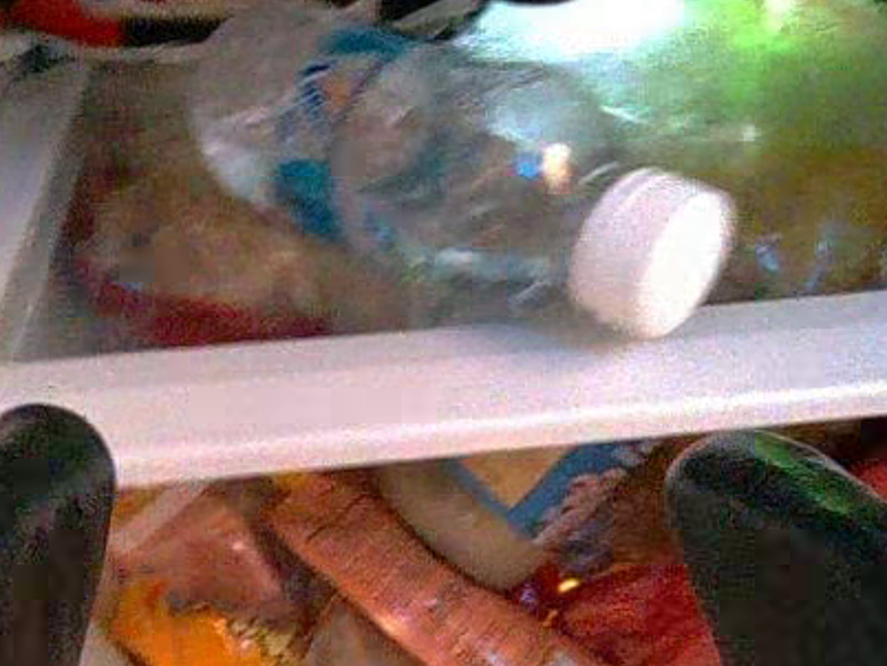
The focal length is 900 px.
Q1. How much is the width of the white cap?
A1. approx. 2.8cm

Q2. How far does the white cap lie from the point of view of this shot?
A2. approx. 16.4cm

